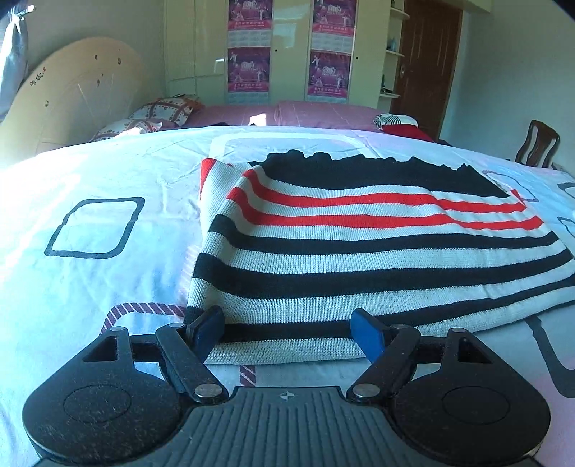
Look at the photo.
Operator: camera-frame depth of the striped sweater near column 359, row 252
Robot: About 19.7 centimeters
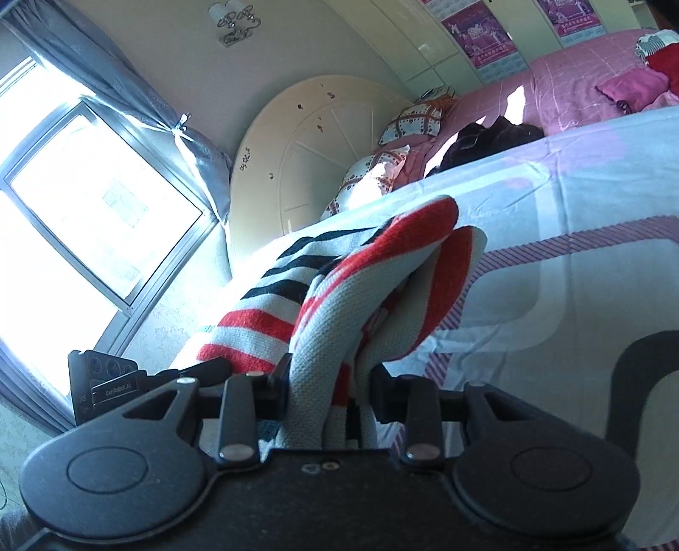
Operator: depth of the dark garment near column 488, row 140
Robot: About 76.4 centimeters
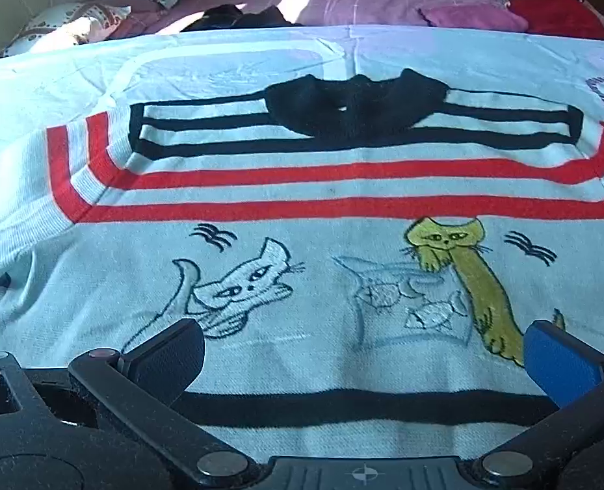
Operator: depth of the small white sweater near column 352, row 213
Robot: About 30.4 centimeters
